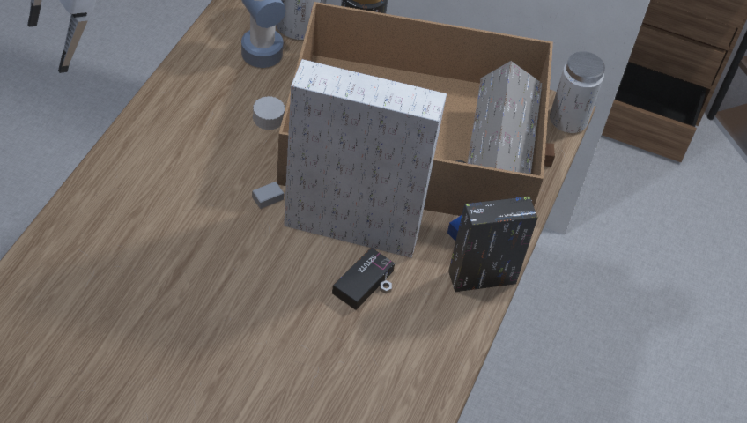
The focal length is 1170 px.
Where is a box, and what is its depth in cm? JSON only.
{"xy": [363, 278], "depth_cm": 171.9}
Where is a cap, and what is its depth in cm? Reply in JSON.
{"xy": [268, 113], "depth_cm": 190.2}
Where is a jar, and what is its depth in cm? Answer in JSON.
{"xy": [577, 92], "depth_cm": 188.8}
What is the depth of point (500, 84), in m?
1.874
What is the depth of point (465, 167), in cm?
174.9
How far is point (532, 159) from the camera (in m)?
1.835
